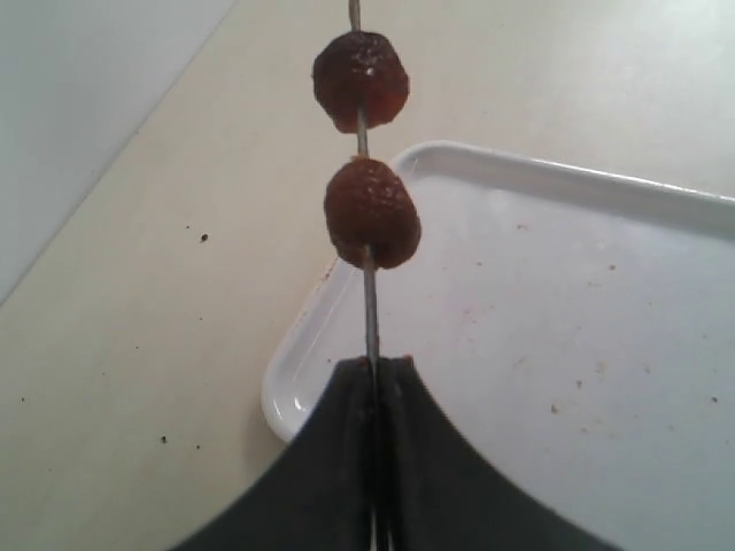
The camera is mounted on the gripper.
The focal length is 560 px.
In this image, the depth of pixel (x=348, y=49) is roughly 0.13m.
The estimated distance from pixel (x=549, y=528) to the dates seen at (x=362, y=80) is 0.10m.
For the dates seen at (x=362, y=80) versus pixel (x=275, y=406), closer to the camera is the dates seen at (x=362, y=80).
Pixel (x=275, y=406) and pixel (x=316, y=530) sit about 0.22m from each other.
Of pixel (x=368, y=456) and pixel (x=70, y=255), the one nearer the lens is pixel (x=368, y=456).
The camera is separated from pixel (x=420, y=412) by 0.09m.
